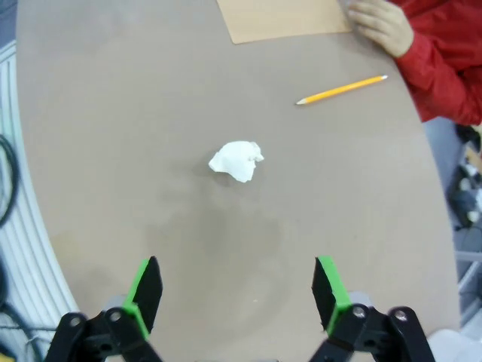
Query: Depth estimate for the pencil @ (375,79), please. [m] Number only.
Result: 0.371
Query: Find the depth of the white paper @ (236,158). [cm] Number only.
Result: 30.6
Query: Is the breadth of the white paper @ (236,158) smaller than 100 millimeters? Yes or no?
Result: Yes
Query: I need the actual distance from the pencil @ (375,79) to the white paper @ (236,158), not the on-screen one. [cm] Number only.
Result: 26.4
